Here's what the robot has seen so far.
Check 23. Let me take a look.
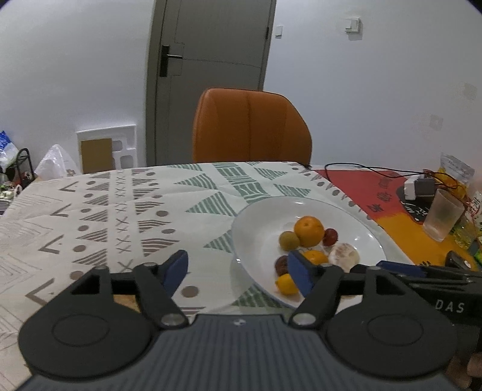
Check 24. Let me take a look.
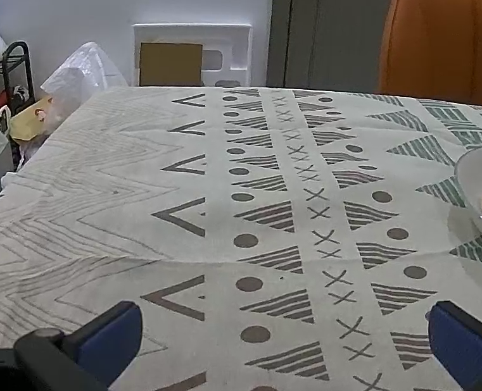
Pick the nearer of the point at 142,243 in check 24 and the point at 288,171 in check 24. the point at 142,243 in check 24
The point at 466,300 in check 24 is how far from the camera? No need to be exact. roughly 0.31 meters
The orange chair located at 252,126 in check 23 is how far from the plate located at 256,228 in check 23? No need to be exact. roughly 0.58 meters
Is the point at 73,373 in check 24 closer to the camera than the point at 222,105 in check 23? yes
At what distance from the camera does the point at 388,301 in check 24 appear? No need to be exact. roughly 0.31 meters
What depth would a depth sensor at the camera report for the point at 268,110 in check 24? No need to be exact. roughly 0.57 meters
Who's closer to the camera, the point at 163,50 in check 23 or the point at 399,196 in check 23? the point at 399,196 in check 23
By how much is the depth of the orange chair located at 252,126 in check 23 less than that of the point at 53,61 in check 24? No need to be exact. 1.02 meters
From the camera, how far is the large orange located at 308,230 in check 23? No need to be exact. roughly 0.28 meters
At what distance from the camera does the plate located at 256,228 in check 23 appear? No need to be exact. roughly 0.29 meters
